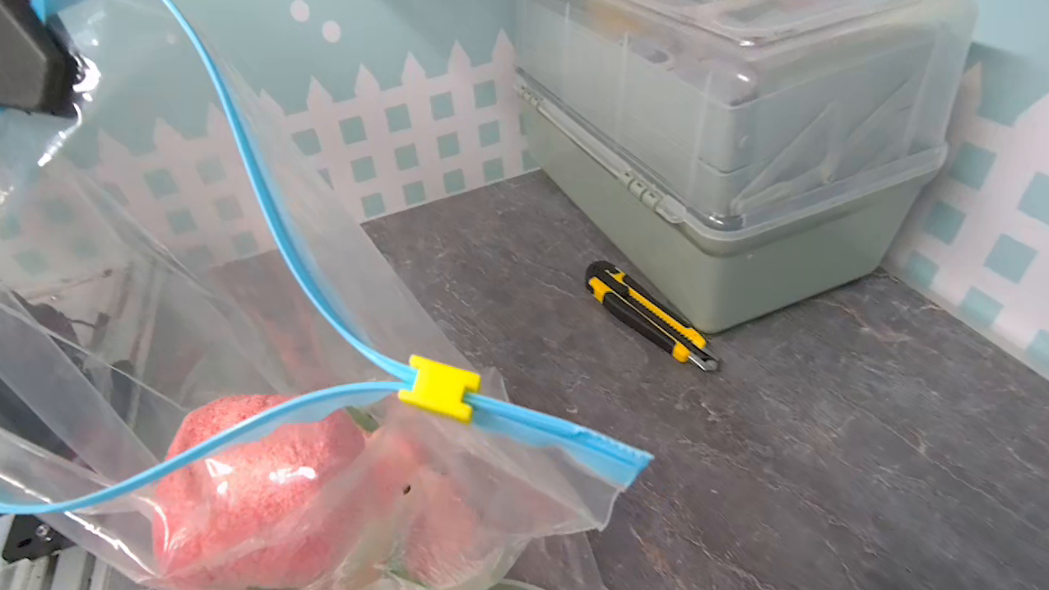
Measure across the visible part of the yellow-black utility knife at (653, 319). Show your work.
True span ≈ 15.2 cm
Edges: (588, 270), (717, 367)
Span in pixels = √((717 − 588)² + (367 − 270)²) = 161 px
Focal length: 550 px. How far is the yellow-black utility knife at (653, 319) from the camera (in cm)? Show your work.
Distance from the camera = focal length × true span ÷ span in pixels = 550 × 15.2 ÷ 161 = 51.9 cm
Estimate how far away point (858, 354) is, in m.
0.456
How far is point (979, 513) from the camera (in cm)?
35.5
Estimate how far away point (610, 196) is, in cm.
54.7
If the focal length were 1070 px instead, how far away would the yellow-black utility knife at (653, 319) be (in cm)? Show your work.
Distance from the camera = focal length × true span ÷ span in pixels = 1070 × 15.2 ÷ 161 = 101.0 cm
